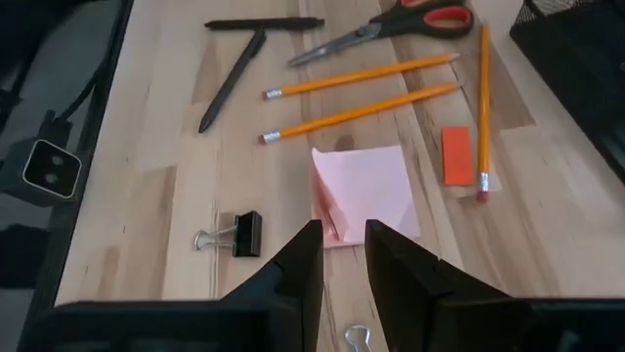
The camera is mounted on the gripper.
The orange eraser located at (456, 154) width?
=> ~0.8 in
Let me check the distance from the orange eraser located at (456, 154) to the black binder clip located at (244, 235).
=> ~6.9 in
